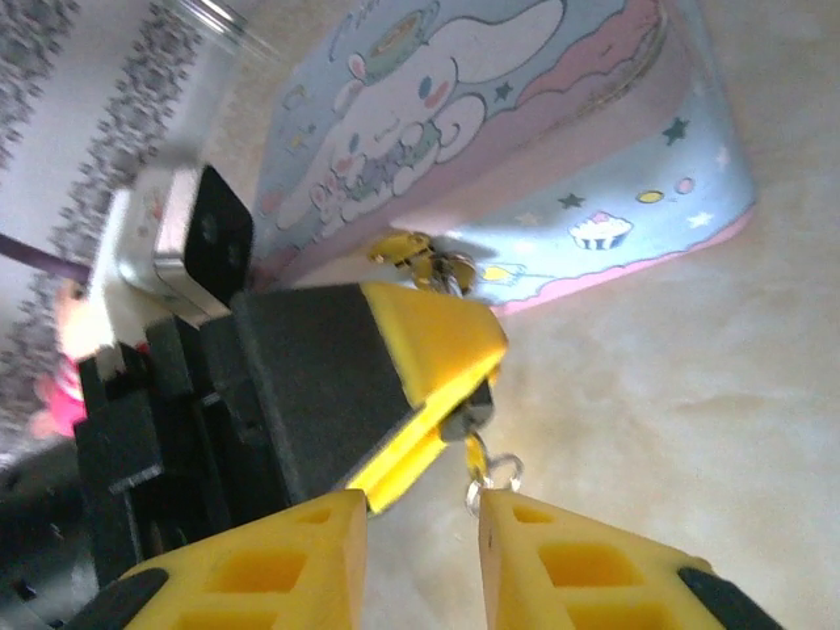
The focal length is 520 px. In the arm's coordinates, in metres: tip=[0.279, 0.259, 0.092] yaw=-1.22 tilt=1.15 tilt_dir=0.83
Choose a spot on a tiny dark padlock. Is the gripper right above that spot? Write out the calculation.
Tiny dark padlock: at (467, 414)
Spot straight below the gripper: (634, 542)
Gap right in the picture ≈ -0.022 m
Gap up in the picture ≈ 0.034 m
Picture right, in the arm's axes = (cos(yaw), sin(yaw)) = (cos(-1.22), sin(-1.22)) = (0.344, -0.939)
Picture up, in the arm's axes = (-sin(yaw), cos(yaw)) = (0.939, 0.344)
Move = gap right × picture right + gap up × picture up = -0.022 × (0.344, -0.939) + 0.034 × (0.939, 0.344) = (0.024, 0.032) m
Target = tip + move = (0.279, 0.259) + (0.024, 0.032) = (0.303, 0.291) m
Distance to move = √(0.024² + 0.032²) = 0.040 m
Lined up (within 0.02 m)? 0.040 ≥ 0.02, so no
